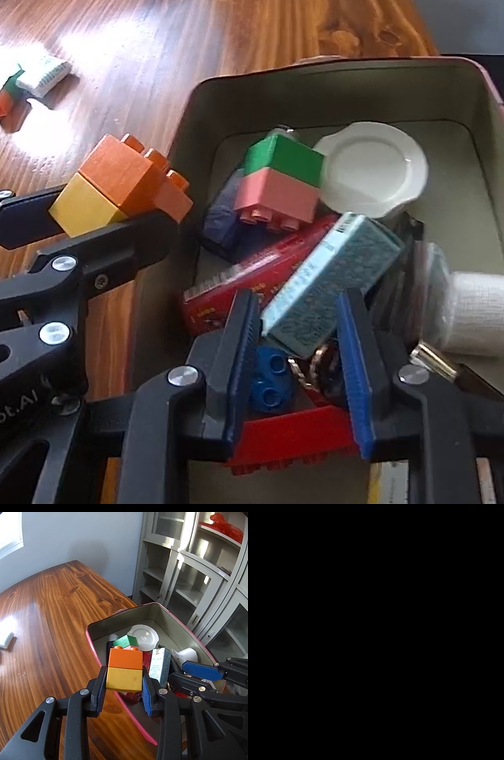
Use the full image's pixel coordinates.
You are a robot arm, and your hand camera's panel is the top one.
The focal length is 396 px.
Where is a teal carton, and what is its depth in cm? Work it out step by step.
Position in the image: (331, 282)
Endpoints: (278, 346), (380, 224)
Apparent size = sqrt((380 - 278)^2 + (346 - 224)^2) = 159 px
Real size ≈ 6.5 cm
Depth = focal length * real size / apparent size = 396 * 6.5 / 159 = 16.2 cm
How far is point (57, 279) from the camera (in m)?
0.09
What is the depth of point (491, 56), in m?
1.06
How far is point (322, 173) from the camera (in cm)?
19.8
